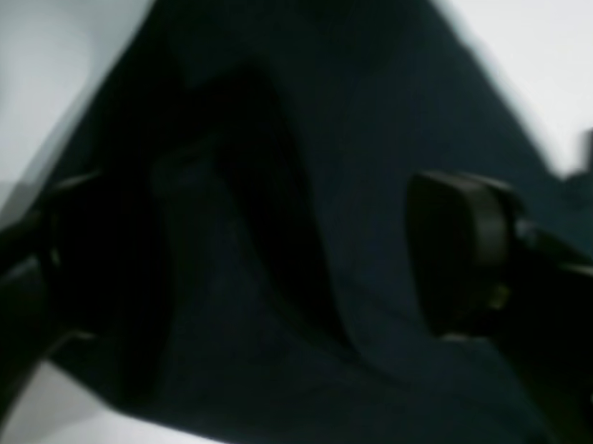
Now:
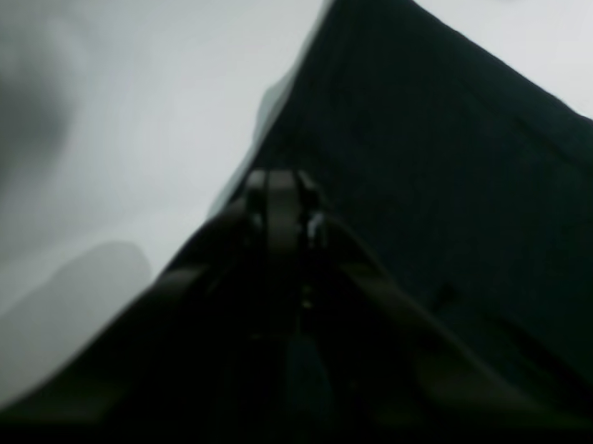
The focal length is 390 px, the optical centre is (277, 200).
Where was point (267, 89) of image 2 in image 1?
out of view
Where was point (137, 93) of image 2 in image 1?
out of view
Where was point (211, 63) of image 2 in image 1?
out of view
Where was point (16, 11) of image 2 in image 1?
out of view
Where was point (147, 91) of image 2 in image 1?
out of view
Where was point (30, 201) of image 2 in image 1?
out of view
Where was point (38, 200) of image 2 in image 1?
out of view
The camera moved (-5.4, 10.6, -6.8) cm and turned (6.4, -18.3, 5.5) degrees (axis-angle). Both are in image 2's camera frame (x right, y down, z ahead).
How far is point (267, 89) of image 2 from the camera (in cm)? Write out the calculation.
In image 1: out of view, so can't triangulate
Estimated depth: about 23.9 cm
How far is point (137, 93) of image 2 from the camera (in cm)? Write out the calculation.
In image 1: out of view, so can't triangulate
Estimated depth: about 22.3 cm
